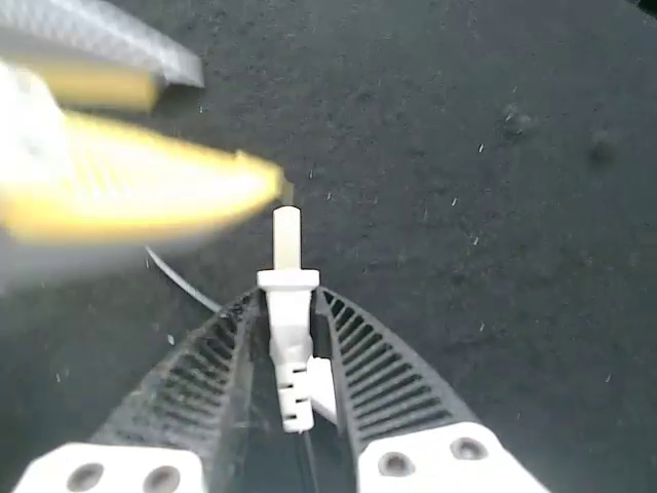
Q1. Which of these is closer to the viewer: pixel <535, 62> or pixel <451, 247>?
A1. Pixel <451, 247>

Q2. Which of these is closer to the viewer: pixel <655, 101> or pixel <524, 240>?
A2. Pixel <524, 240>

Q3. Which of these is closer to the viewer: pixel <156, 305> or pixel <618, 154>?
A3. Pixel <156, 305>

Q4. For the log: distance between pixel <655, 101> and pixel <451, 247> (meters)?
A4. 0.188 m

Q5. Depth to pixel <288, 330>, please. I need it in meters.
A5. 0.118 m

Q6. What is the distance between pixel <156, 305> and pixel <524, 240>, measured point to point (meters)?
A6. 0.181 m

